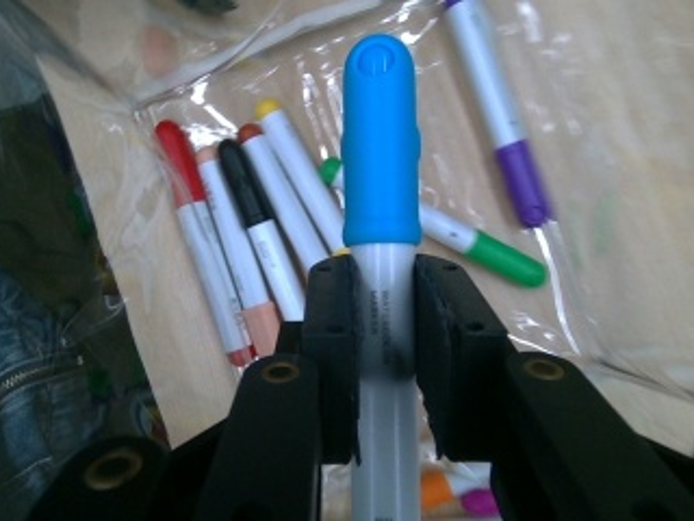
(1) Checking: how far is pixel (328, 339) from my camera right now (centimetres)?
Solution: 7.6 cm
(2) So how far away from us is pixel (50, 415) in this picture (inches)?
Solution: 11.3 in
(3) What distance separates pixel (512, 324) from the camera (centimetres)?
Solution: 26.6 cm
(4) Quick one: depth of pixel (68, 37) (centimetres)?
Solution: 25.6 cm
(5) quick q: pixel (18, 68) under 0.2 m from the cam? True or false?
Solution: false
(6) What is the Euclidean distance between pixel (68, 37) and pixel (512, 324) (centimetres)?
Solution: 29.4 cm
